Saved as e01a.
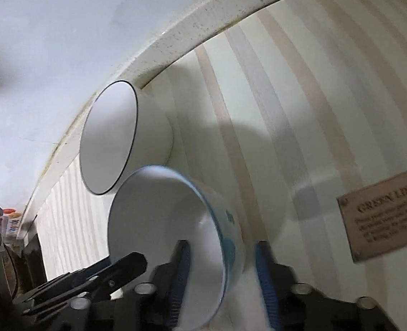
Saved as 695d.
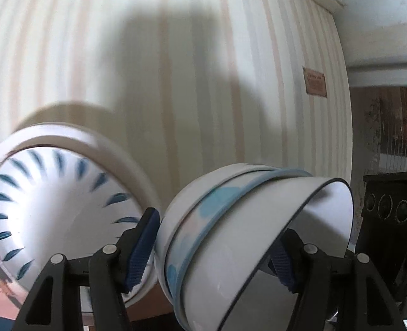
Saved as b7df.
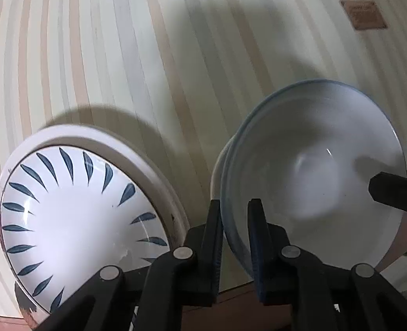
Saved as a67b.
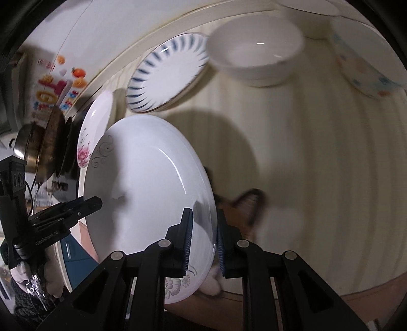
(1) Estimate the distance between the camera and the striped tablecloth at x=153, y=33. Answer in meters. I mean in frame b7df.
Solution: 0.208
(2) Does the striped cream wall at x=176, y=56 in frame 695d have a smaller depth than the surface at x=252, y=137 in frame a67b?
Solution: No.
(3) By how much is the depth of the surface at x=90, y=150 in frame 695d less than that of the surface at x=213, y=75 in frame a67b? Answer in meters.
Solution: 0.040
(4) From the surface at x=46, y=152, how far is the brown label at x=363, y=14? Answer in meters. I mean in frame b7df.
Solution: 0.393
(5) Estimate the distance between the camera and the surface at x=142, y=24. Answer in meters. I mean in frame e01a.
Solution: 0.189
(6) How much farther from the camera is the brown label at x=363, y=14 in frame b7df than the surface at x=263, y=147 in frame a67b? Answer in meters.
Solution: 0.072
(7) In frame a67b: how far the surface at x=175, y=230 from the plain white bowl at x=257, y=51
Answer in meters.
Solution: 0.226
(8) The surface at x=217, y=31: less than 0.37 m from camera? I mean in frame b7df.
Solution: Yes.
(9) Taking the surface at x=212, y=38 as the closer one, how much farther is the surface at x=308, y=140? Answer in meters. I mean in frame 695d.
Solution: 0.096
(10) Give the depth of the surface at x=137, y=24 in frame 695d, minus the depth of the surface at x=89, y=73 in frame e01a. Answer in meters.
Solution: -0.068
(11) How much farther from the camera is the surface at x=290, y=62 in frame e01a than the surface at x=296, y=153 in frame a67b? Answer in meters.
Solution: 0.036
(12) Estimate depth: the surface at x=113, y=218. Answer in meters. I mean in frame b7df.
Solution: 0.196
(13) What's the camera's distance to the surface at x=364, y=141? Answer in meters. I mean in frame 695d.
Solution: 0.428
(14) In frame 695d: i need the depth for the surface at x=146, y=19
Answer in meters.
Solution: 0.162
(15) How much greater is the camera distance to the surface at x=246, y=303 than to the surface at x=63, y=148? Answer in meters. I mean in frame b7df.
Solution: 0.039
